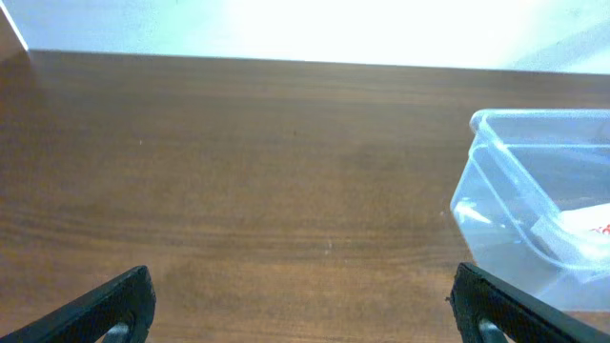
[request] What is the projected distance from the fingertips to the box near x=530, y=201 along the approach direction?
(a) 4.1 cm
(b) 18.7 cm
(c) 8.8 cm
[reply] c
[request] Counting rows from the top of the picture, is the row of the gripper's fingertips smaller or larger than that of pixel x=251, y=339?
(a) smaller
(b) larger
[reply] a
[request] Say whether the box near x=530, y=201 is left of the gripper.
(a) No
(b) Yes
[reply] a
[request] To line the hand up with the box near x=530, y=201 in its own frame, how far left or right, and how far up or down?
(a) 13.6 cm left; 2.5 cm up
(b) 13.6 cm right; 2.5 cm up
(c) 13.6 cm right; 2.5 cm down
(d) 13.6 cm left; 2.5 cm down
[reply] c
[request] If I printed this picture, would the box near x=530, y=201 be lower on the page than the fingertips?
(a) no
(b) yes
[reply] a
